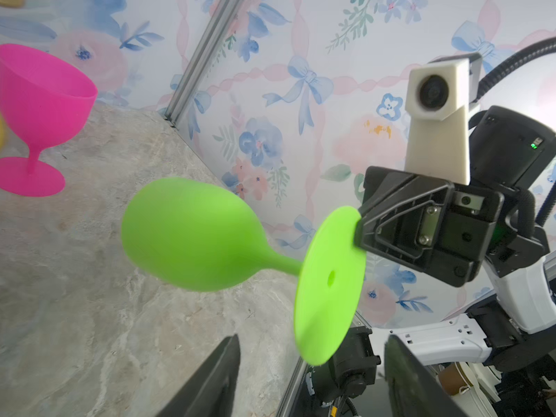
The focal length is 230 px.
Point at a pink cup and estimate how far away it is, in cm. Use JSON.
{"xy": [44, 91], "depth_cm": 26.4}
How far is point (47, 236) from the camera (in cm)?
32.0
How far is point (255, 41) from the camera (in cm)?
65.0
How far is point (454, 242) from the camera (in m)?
0.177
